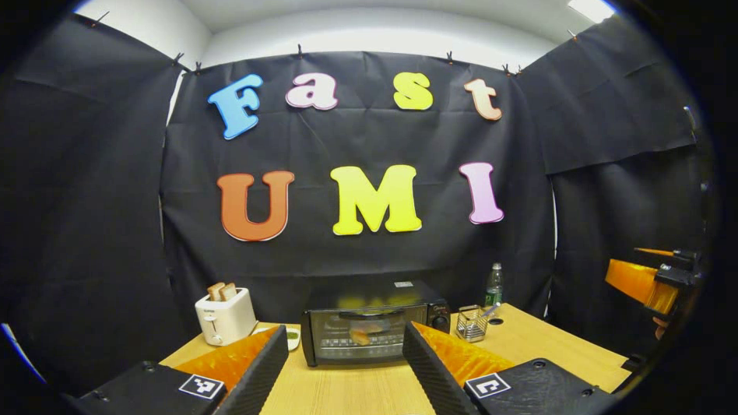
(1) Nearer to camera: pixel (480, 58), or the electric oven @ (372, 322)?
(A) the electric oven @ (372, 322) (B) pixel (480, 58)
Solution: A
(2) Need depth of the white toaster @ (225, 314) from the camera.
(A) 71.7cm (B) 50.0cm (C) 102.9cm
Solution: B
(3) Compare the depth of pixel (512, 313) and pixel (234, 54); which is closer to the camera?
(A) pixel (234, 54) (B) pixel (512, 313)
Solution: B
